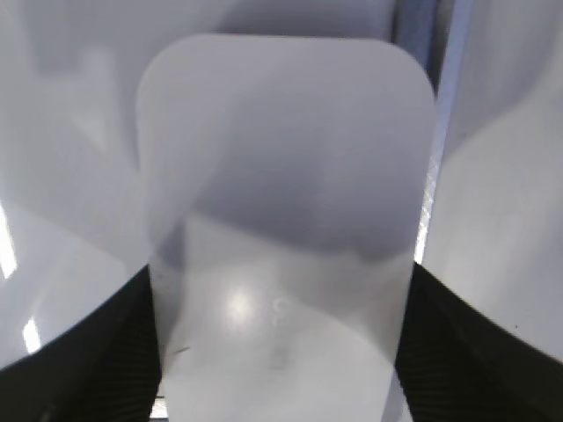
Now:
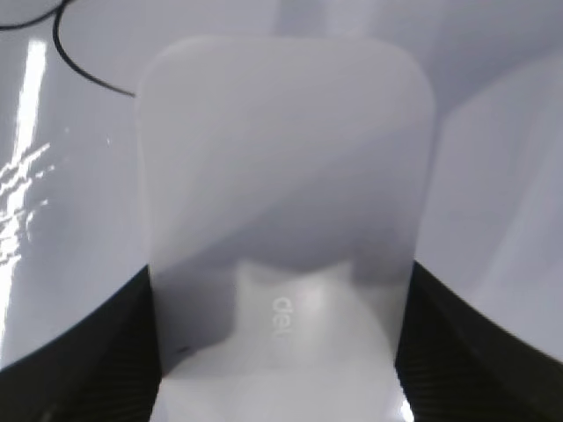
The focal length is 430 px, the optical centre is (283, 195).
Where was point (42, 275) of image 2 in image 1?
out of view
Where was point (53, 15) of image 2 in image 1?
out of view
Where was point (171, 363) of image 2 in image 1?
moved
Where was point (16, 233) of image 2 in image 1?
out of view
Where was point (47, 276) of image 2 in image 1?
out of view
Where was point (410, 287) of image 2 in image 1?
on the gripper
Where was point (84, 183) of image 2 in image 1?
out of view
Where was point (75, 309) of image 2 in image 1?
out of view
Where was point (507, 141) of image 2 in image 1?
out of view
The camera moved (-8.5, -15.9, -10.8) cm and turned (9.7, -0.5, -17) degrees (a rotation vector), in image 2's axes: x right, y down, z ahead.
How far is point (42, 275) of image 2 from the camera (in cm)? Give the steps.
In image 1: out of view, so can't triangulate
Estimated depth ~ 22.4 cm
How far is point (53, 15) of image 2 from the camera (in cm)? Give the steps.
In image 1: out of view, so can't triangulate
Estimated depth ~ 18.7 cm
